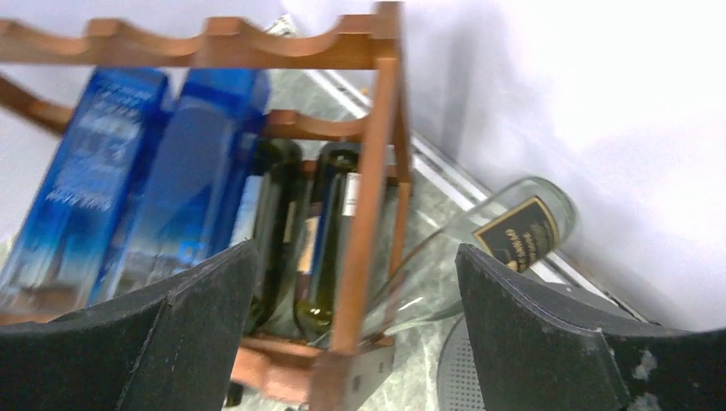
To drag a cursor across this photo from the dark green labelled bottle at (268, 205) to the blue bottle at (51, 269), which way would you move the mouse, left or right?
left

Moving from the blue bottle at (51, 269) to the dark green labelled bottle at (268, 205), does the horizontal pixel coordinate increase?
yes

